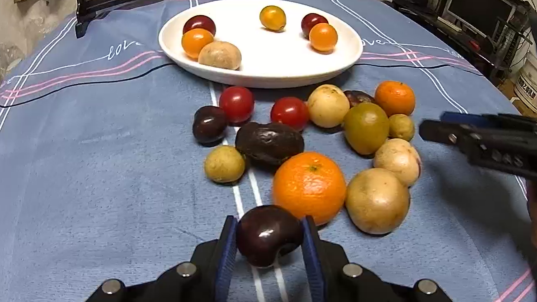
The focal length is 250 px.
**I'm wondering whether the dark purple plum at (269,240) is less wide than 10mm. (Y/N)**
N

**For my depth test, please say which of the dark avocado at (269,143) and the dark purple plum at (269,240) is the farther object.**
The more distant is the dark avocado.

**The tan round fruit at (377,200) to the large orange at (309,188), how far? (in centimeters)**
approx 4cm

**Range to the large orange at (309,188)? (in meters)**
The depth is 0.14m.

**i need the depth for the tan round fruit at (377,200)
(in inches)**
6in.

